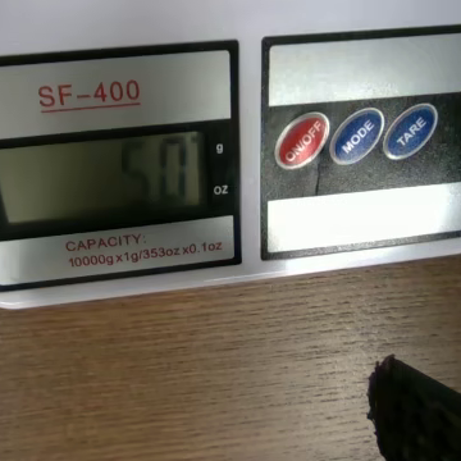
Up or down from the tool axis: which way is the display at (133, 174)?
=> Up
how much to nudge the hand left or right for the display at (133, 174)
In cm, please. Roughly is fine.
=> Left by 1 cm
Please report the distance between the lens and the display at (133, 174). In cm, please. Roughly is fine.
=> Approximately 10 cm
